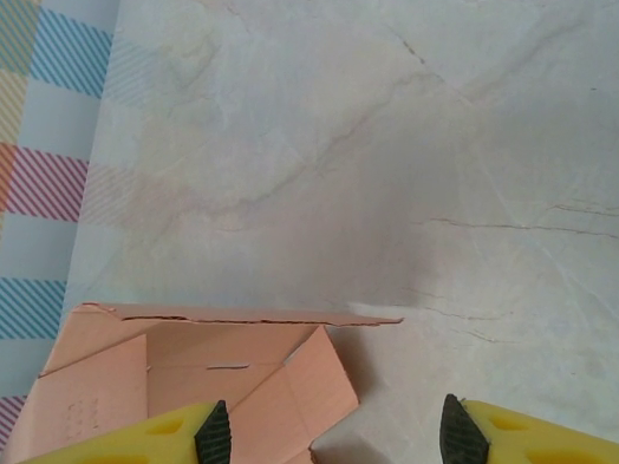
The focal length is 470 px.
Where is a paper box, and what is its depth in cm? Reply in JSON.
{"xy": [126, 364], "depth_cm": 15.3}
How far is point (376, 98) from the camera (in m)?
0.200
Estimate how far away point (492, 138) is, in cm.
15.5
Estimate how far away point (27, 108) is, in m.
0.582
